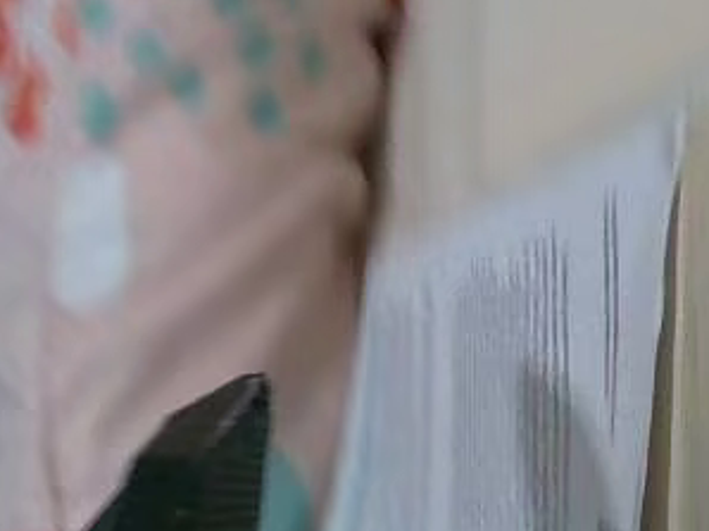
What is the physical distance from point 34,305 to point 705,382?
11.85 inches

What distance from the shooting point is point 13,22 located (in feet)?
1.280

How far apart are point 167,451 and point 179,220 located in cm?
25.8

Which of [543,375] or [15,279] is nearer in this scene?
[543,375]

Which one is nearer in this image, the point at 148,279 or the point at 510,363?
the point at 510,363

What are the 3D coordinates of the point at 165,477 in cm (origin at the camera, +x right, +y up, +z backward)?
(-1.7, -1.9, -8.9)

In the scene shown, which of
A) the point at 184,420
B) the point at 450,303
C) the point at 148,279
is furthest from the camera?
the point at 148,279

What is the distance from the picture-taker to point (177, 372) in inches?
13.33

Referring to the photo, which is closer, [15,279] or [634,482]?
[634,482]

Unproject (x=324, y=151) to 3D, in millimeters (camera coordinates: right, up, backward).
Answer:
(-11, 45, -384)

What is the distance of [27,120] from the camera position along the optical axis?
1.242 ft

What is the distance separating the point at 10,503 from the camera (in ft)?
1.207

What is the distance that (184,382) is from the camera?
339 mm

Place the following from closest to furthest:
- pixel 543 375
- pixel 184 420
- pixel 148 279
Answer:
pixel 184 420
pixel 543 375
pixel 148 279

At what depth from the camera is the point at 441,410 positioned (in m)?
0.217

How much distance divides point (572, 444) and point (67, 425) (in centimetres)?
24.8

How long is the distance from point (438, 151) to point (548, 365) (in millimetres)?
224

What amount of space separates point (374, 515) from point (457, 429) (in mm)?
65

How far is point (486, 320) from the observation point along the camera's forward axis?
0.187 meters

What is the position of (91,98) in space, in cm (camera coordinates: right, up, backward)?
(-9.3, 6.0, -35.8)

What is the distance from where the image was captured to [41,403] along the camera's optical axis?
0.352m

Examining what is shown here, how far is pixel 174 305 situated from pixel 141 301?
0.037 feet

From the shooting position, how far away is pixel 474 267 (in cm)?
20.0
